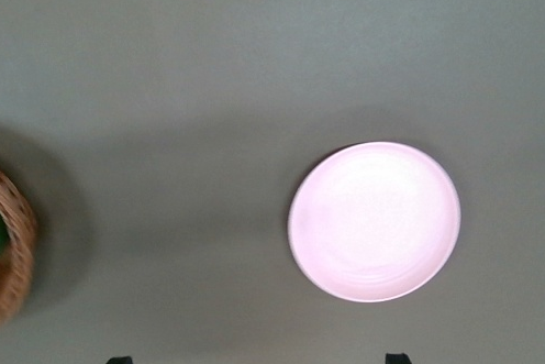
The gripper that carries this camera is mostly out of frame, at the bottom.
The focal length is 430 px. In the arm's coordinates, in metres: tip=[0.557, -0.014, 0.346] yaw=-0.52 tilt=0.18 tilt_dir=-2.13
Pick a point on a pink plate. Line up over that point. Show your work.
Pink plate: pixel (375, 217)
Where the gripper would land: (277, 172)
Error right in the image ~ 0.116 m
Error up in the image ~ -0.056 m
Image right, in the arm's axes = (cos(yaw), sin(yaw)) = (cos(-0.52), sin(-0.52)) = (0.868, -0.497)
Image up, in the arm's axes = (-sin(yaw), cos(yaw)) = (0.497, 0.868)
Move = error right * image right + error up * image up = 0.116 * (0.868, -0.497) + (-0.056) * (0.497, 0.868) = (0.073, -0.106) m
Goal = tip + move = (0.557, -0.014) + (0.073, -0.106) = (0.630, -0.120) m
Distance to move = sqrt(0.073**2 + (-0.106)**2) = 0.129 m
Already lined up (within 0.02 m)? 0.129 >= 0.02, so no
